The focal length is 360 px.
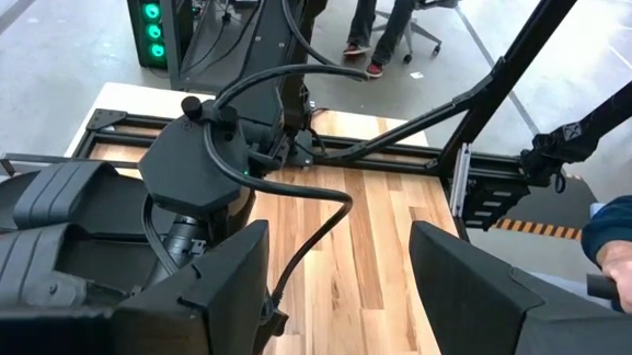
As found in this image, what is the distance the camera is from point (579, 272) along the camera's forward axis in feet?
6.04

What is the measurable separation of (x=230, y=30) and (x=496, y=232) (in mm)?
2224

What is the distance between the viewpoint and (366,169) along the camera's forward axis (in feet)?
2.64

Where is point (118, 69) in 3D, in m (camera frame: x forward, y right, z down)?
(2.201, -1.237, -0.677)

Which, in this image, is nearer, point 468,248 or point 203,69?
point 468,248

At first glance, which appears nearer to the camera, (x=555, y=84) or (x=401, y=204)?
(x=401, y=204)

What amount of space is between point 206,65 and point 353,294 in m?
2.09

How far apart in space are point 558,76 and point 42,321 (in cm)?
412.4

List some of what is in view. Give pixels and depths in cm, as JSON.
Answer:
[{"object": "black slides", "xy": [60, 196], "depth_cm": 37.7}]

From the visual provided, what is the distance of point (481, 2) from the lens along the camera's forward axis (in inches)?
164.72

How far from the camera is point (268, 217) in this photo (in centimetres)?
67.1

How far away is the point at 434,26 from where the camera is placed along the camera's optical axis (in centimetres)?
350.4

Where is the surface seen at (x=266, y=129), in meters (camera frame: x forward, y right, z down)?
(0.264, -0.037, -0.035)

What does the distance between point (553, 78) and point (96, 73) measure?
3730mm

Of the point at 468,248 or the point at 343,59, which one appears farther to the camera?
the point at 343,59

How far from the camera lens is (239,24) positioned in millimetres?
2648

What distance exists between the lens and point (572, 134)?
73.8 centimetres

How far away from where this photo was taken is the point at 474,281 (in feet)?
0.23
